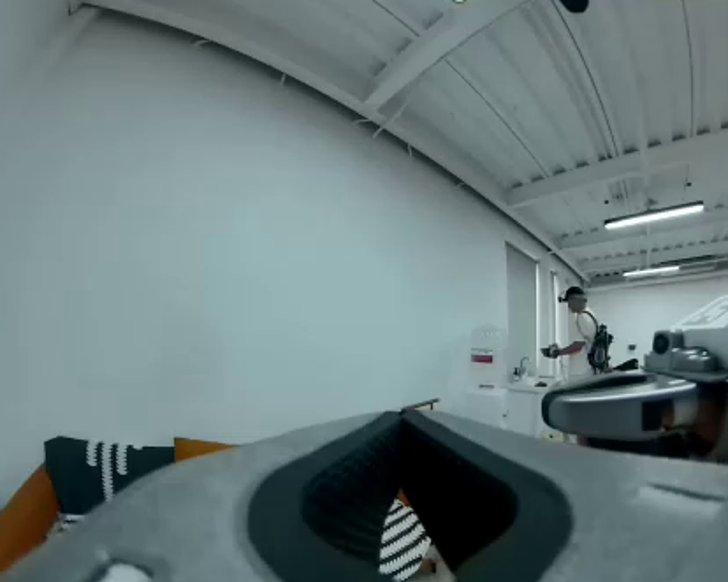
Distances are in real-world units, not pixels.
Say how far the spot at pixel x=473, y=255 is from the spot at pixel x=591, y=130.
around 5.0 ft
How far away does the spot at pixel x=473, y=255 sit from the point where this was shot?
around 7.7 ft
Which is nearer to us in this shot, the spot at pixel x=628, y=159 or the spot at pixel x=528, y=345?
the spot at pixel x=628, y=159
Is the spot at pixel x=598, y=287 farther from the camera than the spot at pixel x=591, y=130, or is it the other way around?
the spot at pixel x=598, y=287
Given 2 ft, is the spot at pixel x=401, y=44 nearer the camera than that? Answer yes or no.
no
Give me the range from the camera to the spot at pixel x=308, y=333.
around 4.7 ft
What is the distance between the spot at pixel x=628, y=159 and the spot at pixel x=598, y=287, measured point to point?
around 11.4 ft
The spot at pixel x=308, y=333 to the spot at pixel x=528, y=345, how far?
around 9.9 ft
